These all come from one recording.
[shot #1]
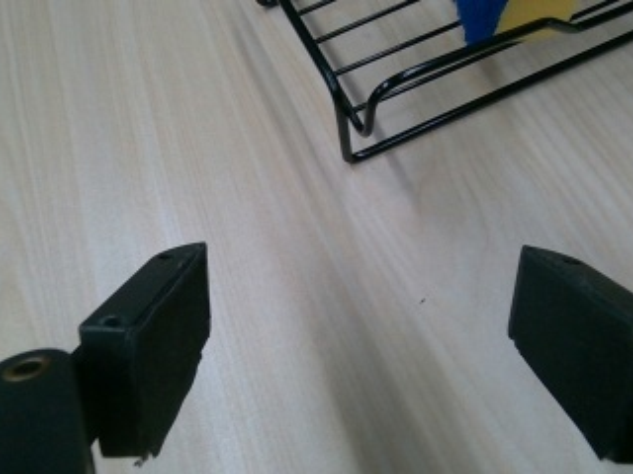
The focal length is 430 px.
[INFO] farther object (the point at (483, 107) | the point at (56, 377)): point at (483, 107)
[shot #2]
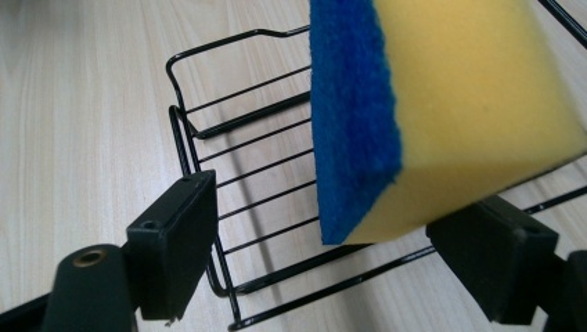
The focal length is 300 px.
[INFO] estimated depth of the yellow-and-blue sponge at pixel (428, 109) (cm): 4.4
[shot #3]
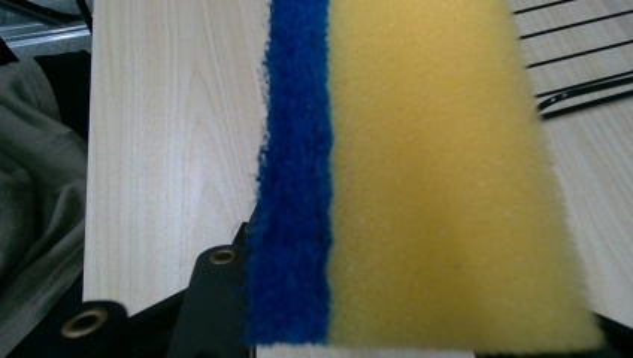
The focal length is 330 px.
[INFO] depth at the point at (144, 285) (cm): 16.5
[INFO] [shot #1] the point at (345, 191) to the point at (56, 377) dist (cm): 13.0
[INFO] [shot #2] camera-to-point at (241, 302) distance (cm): 17.0
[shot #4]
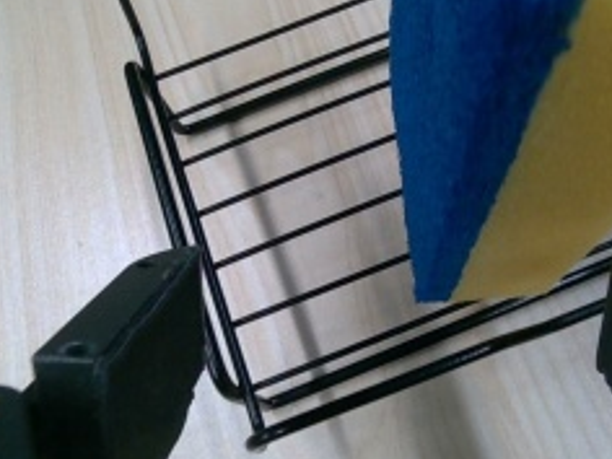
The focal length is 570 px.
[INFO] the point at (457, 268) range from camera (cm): 11.0
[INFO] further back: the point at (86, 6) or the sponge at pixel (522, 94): point at (86, 6)
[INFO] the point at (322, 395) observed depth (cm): 17.2
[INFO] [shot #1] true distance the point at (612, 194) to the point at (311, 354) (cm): 12.6
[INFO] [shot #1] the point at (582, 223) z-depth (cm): 15.7
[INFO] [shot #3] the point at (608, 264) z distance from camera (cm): 16.1
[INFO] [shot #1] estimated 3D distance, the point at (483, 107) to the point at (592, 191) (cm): 5.4
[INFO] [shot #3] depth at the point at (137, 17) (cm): 23.5
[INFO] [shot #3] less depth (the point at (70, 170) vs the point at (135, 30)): point at (135, 30)
